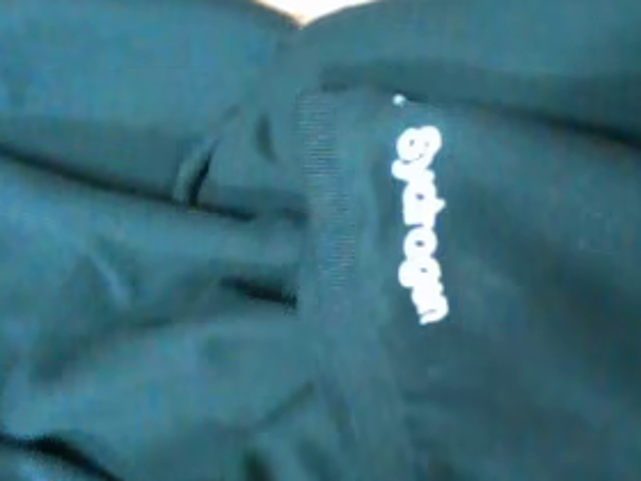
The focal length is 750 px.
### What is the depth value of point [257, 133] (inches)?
Somewhere near 9.4 inches.

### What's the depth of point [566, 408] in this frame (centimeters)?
Point [566, 408] sits about 19.7 centimeters away.

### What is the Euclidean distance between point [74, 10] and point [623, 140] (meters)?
Somewhere around 0.188 meters.

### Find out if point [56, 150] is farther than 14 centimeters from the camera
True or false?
true

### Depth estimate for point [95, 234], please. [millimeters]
It's about 277 millimeters away.

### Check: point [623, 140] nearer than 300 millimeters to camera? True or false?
true

